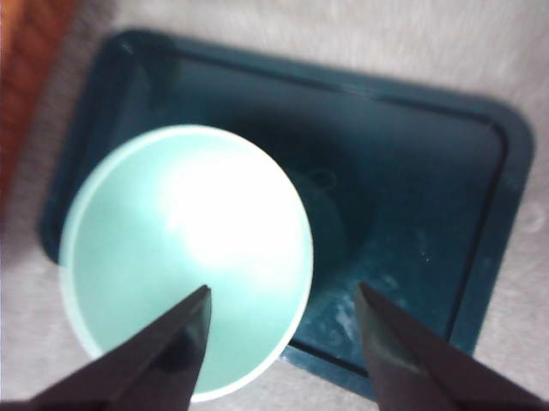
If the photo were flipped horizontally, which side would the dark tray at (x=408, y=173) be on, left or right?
Left

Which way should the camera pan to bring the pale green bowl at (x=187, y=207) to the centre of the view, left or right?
Left

